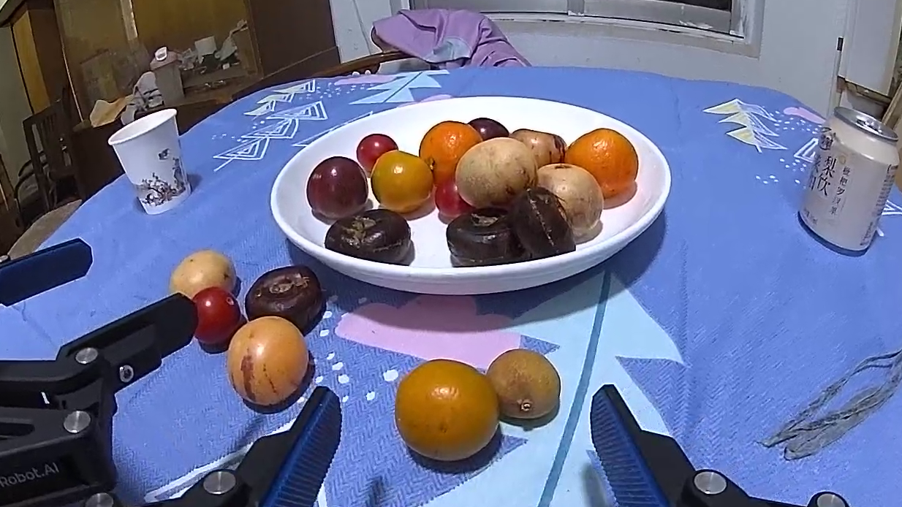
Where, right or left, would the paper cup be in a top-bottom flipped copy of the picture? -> left
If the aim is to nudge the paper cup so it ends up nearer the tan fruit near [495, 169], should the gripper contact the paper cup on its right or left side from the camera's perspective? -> left
